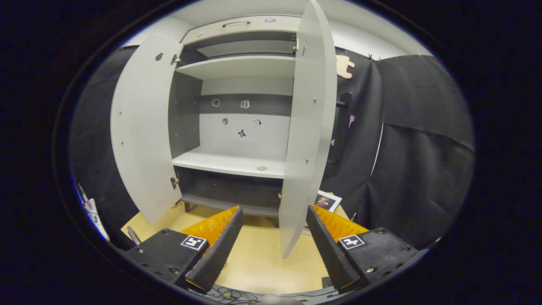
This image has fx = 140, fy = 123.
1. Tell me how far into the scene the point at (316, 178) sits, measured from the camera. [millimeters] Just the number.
174
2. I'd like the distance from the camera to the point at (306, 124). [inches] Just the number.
8.7
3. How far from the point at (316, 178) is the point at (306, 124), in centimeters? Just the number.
10.7
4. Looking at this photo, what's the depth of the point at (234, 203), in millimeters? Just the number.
615
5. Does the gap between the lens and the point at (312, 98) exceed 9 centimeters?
yes
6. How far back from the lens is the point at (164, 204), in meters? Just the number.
0.404
